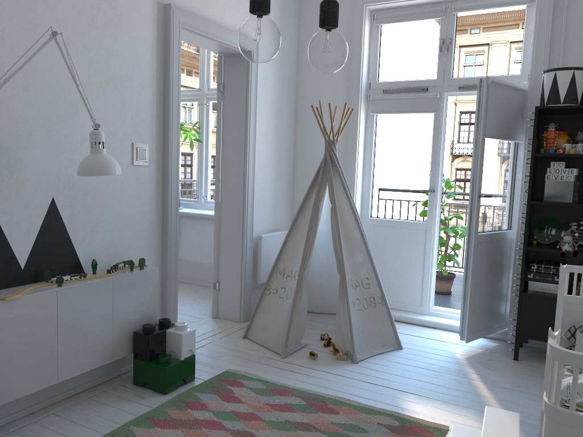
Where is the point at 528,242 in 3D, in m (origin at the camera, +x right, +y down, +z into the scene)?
(1.59, 0.13, 3.40)

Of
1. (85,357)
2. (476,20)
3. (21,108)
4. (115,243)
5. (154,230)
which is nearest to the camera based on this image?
(21,108)

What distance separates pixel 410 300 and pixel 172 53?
2.69 metres

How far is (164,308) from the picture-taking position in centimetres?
320

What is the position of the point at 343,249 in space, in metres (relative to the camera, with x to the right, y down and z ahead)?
(0.36, 0.19, 3.49)

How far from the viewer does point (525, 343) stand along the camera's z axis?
3.69 meters

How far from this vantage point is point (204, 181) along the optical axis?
549 centimetres

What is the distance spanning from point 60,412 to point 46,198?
1.04 m

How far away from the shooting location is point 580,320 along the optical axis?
7.85 ft

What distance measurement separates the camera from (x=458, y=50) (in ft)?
12.9

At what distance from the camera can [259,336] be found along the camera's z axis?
3.56 meters

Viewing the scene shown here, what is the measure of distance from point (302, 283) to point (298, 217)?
52 centimetres

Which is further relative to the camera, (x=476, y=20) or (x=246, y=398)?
(x=476, y=20)

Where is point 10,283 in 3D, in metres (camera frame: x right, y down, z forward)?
(-1.29, 0.28, 2.32)

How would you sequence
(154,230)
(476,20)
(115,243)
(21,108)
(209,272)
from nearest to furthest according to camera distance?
1. (21,108)
2. (115,243)
3. (154,230)
4. (476,20)
5. (209,272)

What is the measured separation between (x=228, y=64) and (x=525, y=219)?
8.11 ft

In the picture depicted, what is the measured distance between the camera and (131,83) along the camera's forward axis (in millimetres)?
2843

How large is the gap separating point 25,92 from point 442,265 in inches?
154

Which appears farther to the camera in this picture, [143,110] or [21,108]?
[143,110]

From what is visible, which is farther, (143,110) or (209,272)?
(209,272)

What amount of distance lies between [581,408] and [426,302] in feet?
8.56

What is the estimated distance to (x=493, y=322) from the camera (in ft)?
12.2

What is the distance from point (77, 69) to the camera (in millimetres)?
2534
